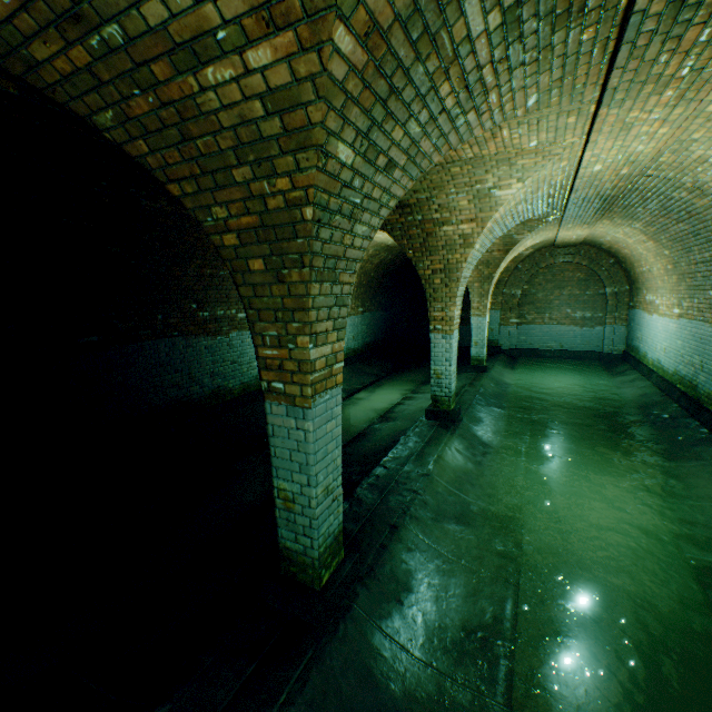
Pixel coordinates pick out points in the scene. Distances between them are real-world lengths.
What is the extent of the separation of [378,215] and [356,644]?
11.1 ft

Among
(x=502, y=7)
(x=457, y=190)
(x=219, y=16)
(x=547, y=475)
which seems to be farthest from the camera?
(x=547, y=475)

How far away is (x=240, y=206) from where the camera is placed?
2.29 metres

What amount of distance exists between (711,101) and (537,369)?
1177 centimetres

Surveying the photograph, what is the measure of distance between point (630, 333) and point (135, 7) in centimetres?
1607

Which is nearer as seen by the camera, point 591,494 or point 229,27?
point 229,27

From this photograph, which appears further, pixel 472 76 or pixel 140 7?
pixel 472 76

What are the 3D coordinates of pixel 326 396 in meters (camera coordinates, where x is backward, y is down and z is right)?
(-2.83, 0.32, -0.23)

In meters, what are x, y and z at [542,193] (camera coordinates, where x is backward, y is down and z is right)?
(-6.02, -2.76, 3.15)

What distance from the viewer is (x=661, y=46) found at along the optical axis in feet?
8.03

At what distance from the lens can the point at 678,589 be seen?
3715mm

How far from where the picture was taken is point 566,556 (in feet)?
13.8

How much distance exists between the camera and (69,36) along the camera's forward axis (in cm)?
181

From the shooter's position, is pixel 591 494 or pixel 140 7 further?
pixel 591 494

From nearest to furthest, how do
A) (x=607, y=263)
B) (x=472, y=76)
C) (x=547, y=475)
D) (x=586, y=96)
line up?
(x=472, y=76)
(x=586, y=96)
(x=547, y=475)
(x=607, y=263)

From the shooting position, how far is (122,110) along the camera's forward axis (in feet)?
6.87

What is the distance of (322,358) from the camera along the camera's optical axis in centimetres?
270

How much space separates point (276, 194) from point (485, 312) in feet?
34.0

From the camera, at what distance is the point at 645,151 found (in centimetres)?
435

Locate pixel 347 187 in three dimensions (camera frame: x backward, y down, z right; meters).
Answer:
(-2.27, -1.08, -0.05)

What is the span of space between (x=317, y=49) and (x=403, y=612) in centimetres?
404

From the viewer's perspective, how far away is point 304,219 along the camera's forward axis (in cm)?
216

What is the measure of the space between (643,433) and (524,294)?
30.5 ft
